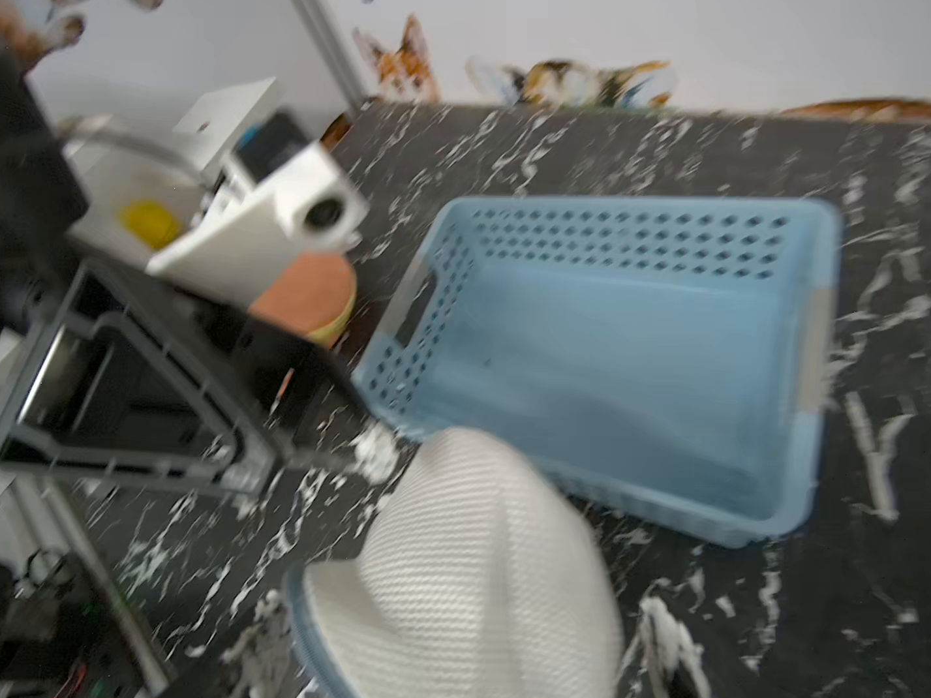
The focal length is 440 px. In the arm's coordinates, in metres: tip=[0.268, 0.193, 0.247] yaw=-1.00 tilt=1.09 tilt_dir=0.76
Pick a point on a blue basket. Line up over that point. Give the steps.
Blue basket: at (613, 331)
Going straight down, the gripper lands at: (593, 670)
Error right in the picture ≈ 0.052 m
Error up in the picture ≈ 0.235 m
Picture right, in the arm's axes = (cos(yaw), sin(yaw)) = (cos(-1.00), sin(-1.00)) = (0.540, -0.841)
Picture up, in the arm's axes = (-sin(yaw), cos(yaw)) = (0.841, 0.540)
Move = error right × picture right + error up × picture up = 0.052 × (0.540, -0.841) + 0.235 × (0.841, 0.540) = (0.226, 0.083) m
Target = tip + move = (0.268, 0.193) + (0.226, 0.083) = (0.494, 0.276) m
Length of the move = √(0.226² + 0.083²) = 0.241 m
Lined up to begin with (within 0.02 m)? 0.241 ≥ 0.02, so no
